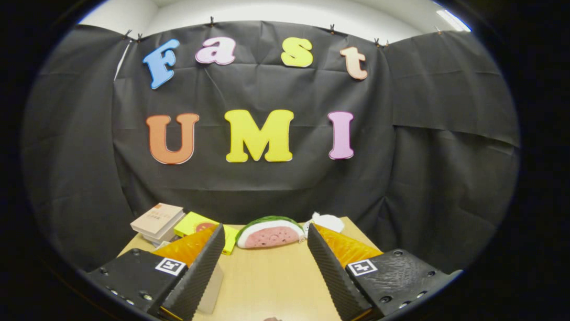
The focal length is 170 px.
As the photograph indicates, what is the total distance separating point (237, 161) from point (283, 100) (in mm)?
449

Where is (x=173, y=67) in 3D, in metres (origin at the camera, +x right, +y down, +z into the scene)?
(-0.631, -0.609, 0.664)

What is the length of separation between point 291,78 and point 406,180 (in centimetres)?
99.1

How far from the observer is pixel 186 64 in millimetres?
679

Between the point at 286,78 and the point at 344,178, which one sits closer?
the point at 286,78

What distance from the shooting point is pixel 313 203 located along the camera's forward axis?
979 mm

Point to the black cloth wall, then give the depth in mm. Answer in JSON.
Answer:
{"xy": [257, 192], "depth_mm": 892}

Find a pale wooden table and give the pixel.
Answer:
(267,286)

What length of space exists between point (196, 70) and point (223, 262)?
107.8cm

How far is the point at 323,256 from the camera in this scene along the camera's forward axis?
98 millimetres

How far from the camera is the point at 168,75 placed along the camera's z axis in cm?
66.9

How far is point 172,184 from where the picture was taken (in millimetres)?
794

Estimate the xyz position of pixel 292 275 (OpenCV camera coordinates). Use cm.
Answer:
(3.5, 46.6, 46.1)

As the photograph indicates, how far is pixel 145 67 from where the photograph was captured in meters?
0.605

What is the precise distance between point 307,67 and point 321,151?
56.2 cm

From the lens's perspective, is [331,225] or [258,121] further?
[258,121]

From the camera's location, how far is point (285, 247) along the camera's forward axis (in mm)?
626

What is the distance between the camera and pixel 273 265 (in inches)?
20.14
